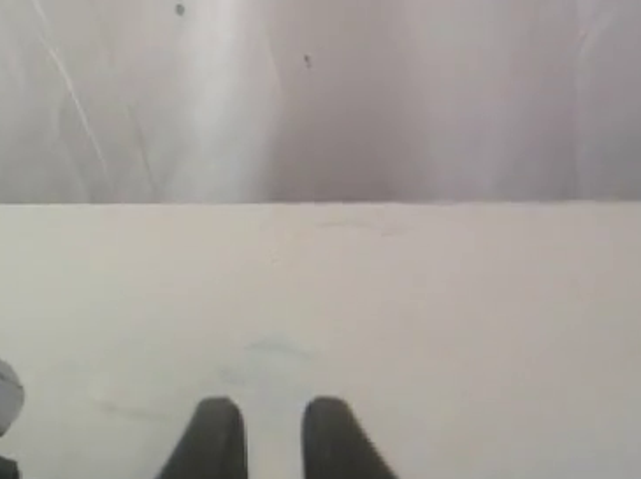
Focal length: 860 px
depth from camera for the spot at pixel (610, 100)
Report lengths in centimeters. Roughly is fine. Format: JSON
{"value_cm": 72}
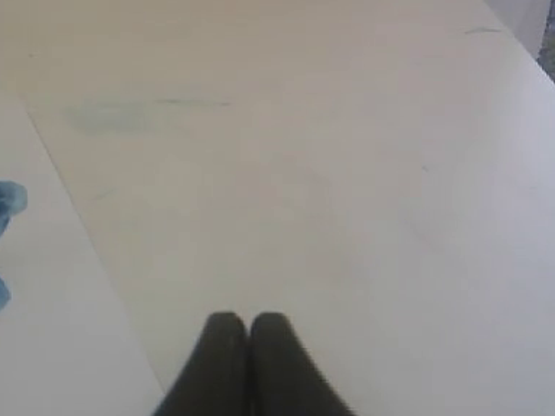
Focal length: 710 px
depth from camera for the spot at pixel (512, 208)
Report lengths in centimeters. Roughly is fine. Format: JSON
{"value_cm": 41}
